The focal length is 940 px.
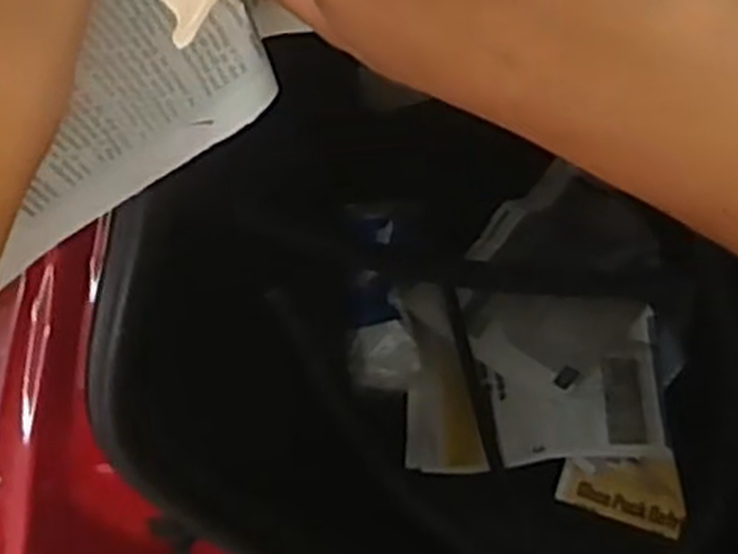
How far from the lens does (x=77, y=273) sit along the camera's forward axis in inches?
16.32

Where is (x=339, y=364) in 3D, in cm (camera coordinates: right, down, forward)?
(-3.2, 9.4, 101.1)

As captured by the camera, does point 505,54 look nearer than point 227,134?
Yes

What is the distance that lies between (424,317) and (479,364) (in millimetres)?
81

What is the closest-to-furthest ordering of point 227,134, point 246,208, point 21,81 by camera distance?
point 21,81, point 227,134, point 246,208

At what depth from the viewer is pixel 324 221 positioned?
3.220 ft

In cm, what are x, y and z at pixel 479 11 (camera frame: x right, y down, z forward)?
(2.8, -6.9, 24.5)

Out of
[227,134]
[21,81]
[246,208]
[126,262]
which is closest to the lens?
[21,81]

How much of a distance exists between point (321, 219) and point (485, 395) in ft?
0.872

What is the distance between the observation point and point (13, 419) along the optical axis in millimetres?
457

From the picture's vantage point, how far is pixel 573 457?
3.170ft

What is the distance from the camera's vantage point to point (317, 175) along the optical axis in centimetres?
96.5

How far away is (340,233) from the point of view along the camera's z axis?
103.2 cm

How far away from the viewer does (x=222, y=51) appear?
0.310m

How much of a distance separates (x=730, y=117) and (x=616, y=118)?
0.094ft

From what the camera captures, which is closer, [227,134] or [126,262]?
[227,134]

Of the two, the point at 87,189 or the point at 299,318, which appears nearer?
the point at 87,189

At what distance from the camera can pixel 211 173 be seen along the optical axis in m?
0.817

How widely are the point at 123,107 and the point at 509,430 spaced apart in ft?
2.485

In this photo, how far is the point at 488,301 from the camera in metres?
1.038

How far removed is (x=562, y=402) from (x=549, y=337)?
0.236 ft

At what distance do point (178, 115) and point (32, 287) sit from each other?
5.26 inches

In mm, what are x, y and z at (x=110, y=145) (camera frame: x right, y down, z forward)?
(-92, -47, 333)
